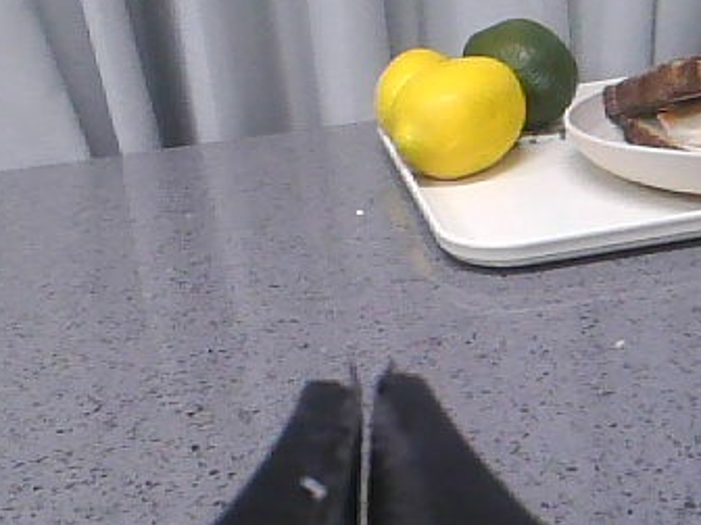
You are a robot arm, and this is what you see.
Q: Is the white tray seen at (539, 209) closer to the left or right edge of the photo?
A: Right.
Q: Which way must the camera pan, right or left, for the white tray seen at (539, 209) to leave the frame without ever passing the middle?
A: Left.
